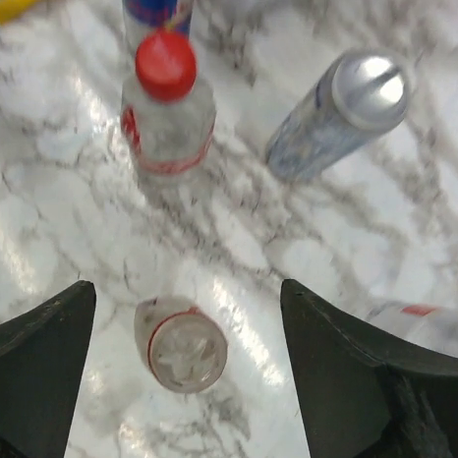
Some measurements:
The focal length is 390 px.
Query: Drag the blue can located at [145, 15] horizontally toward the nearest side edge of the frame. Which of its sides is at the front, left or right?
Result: left
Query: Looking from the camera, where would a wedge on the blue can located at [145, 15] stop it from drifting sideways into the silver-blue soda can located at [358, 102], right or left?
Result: right
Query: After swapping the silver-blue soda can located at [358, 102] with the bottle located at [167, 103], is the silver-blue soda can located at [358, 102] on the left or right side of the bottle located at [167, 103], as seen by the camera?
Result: left
